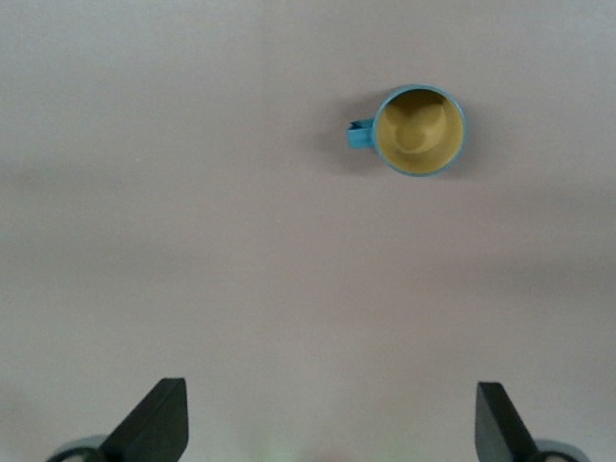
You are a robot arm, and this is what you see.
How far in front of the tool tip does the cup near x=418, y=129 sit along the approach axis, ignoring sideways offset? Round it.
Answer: 38 centimeters.
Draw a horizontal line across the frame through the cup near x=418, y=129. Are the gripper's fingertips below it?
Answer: Yes.
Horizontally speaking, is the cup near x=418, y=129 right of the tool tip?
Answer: Yes.
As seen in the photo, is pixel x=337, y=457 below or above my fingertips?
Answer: Below.
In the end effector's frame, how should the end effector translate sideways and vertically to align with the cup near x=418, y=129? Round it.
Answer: 7 centimeters right, then 11 centimeters up.
